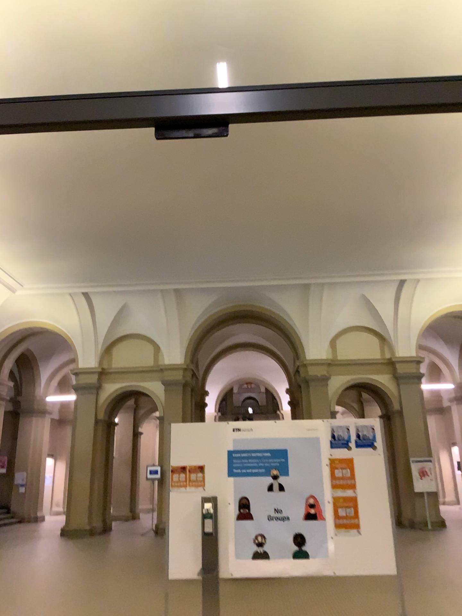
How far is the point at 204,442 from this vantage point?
434 centimetres

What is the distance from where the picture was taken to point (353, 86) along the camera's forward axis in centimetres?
135

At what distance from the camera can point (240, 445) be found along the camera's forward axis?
4.31 meters

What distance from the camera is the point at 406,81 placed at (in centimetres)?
135

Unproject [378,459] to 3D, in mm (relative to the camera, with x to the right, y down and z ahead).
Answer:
(1216, 1302, 4211)

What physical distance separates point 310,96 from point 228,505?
3.58m

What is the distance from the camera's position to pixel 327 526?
408 cm

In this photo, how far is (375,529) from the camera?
406 cm

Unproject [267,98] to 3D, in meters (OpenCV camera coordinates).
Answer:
(0.10, -0.53, 1.34)

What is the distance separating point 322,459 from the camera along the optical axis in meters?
4.25

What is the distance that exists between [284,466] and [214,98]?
3.50m

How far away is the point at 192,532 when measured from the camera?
4.10 m

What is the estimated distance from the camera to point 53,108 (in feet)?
4.48

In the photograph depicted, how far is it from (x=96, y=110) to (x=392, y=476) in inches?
153

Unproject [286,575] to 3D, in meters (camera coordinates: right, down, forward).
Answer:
(0.44, 2.13, 3.98)

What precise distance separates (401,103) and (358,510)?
359 centimetres
